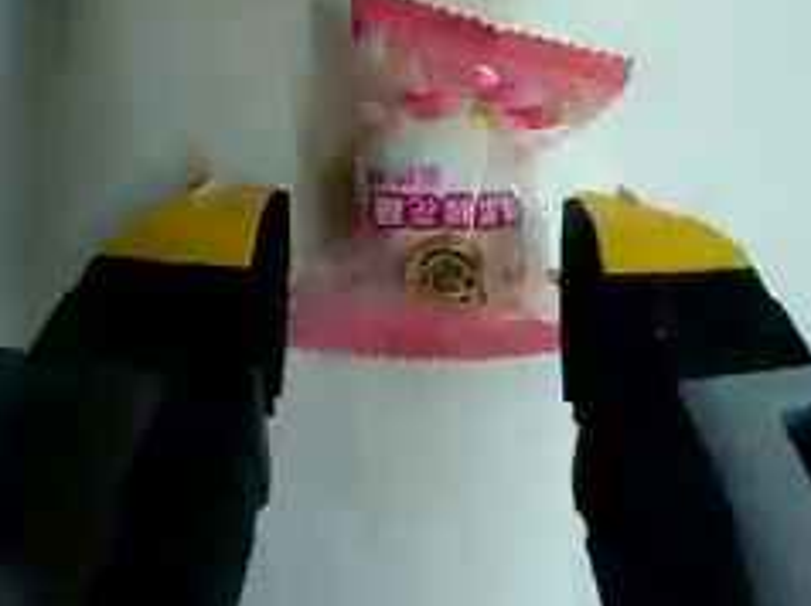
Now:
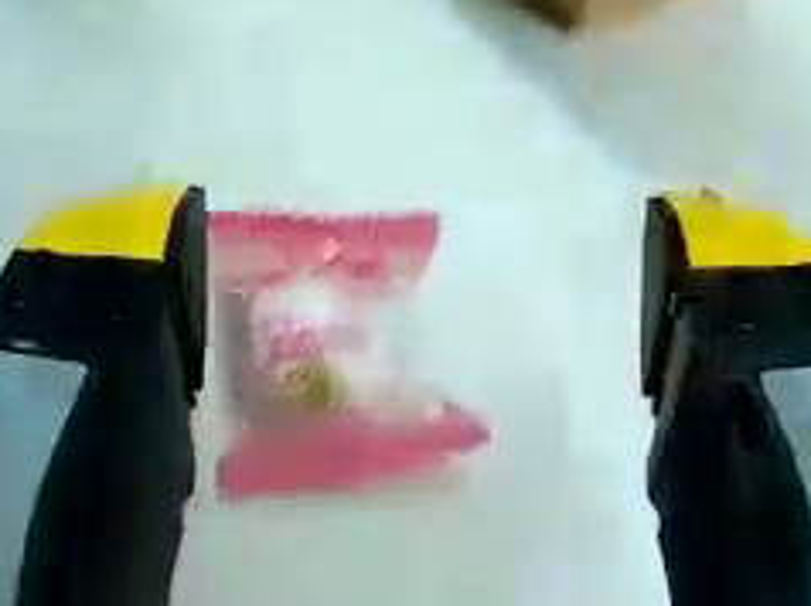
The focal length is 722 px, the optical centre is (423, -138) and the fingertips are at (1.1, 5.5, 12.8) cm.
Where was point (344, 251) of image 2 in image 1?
[512, 84]
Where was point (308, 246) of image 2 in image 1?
[475, 67]
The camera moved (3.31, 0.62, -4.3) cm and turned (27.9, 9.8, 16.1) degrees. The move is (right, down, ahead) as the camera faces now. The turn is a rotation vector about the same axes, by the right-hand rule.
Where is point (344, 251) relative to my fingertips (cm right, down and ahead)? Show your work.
Same point in image 1: (512, 84)
Lens distortion: too large to triangulate
Depth ≈ 14.1 cm
Right of the camera ≈ -1.7 cm
Down from the camera ≈ 8.6 cm
Offset = (right, down, depth) - fingertips = (-1.7, 8.6, 14.1) - (1.1, 5.5, 12.8) = (-2.8, 3.1, 1.3) cm
Between the fingers? no
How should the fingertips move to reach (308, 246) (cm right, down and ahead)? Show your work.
Same point in image 1: (475, 67)
Lens distortion: too large to triangulate
Depth ≈ 14.1 cm
Right of the camera ≈ -2.5 cm
Down from the camera ≈ 8.5 cm
Offset = (right, down, depth) - fingertips = (-2.5, 8.5, 14.1) - (1.1, 5.5, 12.8) = (-3.6, 3.0, 1.3) cm
Between the fingers? no
